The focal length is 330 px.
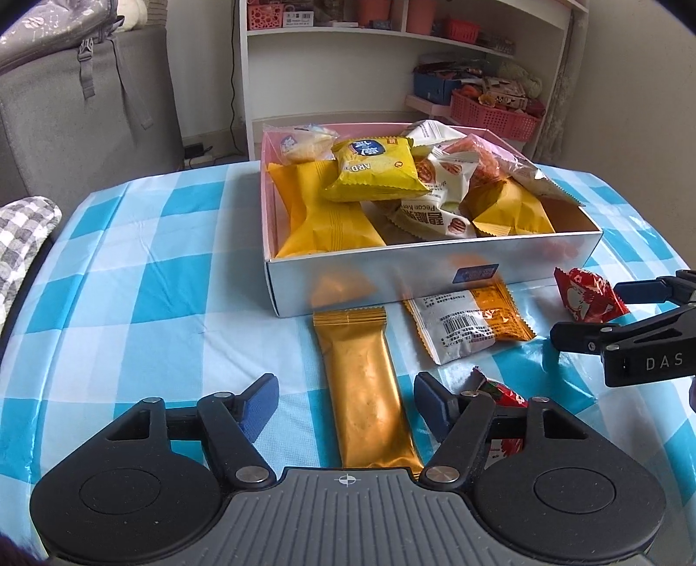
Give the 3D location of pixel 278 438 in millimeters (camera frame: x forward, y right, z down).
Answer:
(142, -33, 65)

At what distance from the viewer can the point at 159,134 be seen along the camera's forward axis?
660mm

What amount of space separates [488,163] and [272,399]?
0.682 feet

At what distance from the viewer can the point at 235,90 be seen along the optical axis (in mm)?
837

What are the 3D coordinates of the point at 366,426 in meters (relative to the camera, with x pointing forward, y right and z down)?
(0.142, 0.008, 0.057)

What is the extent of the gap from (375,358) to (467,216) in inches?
5.38

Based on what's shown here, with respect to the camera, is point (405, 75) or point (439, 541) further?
point (405, 75)

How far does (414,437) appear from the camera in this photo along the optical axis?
0.146 meters

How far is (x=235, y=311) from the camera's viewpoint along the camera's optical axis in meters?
0.187

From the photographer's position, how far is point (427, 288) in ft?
0.635

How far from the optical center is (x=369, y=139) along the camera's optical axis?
0.219 m

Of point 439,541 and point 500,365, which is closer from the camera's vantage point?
point 439,541

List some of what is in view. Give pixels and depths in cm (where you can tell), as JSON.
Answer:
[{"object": "white-and-orange packet", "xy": [470, 325], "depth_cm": 17.8}, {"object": "checked cushion", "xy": [22, 244]}, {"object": "grey sofa", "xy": [78, 109]}, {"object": "long gold bar", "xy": [368, 392], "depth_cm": 15.3}, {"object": "silver box", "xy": [435, 279], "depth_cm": 18.9}]

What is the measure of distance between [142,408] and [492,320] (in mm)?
181

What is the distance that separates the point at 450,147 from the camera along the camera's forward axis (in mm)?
213

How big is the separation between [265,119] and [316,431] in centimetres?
117.7

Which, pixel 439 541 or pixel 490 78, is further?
pixel 490 78

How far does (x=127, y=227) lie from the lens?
23.3cm
